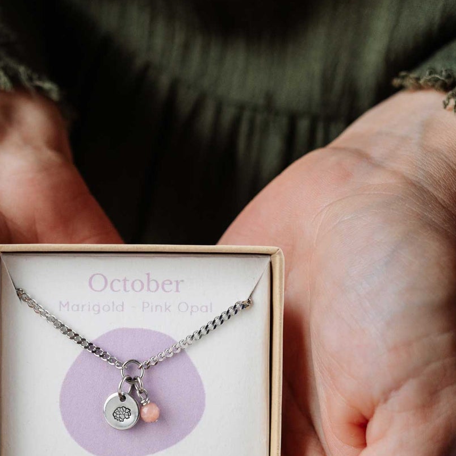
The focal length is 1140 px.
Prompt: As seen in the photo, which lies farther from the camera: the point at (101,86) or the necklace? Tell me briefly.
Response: That's the point at (101,86).

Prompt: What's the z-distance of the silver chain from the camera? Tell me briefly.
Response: I'd estimate 27.6cm.

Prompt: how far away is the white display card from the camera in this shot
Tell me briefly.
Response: It's roughly 27.7cm from the lens.

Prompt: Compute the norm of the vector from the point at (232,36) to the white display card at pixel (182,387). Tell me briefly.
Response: Looks like 10.8cm.

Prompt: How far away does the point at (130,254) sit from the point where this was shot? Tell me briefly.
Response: Approximately 27.2cm.

